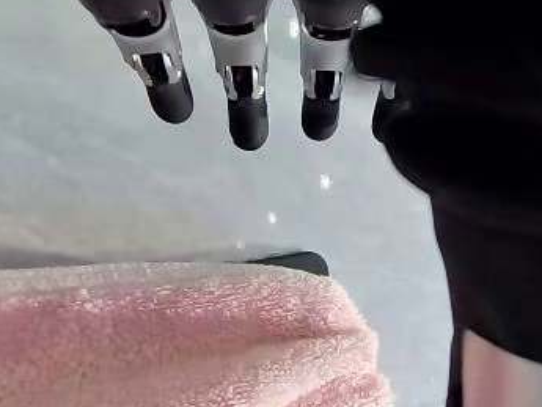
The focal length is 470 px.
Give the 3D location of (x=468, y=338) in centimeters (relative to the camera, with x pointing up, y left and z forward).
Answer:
(-2.0, -2.9, 6.8)

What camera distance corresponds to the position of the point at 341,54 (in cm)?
12.6

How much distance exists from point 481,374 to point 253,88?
0.11m

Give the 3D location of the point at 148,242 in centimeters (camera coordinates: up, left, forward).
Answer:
(-1.5, 4.7, 19.0)

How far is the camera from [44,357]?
152 mm

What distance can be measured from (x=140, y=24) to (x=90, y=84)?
101 mm

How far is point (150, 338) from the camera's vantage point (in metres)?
0.16

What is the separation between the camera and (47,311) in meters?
0.16

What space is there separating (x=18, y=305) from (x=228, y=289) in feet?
0.22

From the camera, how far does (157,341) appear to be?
6.31 inches

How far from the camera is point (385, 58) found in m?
0.06

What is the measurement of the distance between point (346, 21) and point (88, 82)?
13.0cm

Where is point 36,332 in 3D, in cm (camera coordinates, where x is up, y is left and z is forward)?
(-4.0, 7.3, 15.6)

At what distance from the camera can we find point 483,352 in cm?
6.6

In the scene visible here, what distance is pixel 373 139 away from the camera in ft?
0.73

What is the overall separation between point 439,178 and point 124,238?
15.2 centimetres

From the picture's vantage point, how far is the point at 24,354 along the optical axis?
152mm
